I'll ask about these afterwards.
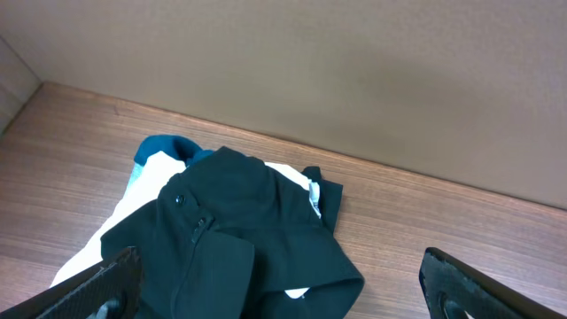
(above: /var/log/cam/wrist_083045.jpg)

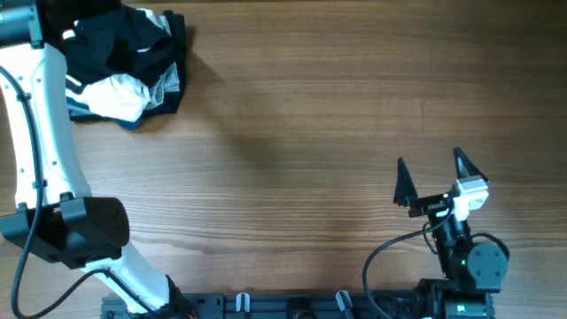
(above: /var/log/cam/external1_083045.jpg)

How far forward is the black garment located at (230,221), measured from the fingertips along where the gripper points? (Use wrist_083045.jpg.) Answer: 0.159 m.
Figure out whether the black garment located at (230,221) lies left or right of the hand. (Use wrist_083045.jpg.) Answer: Left.
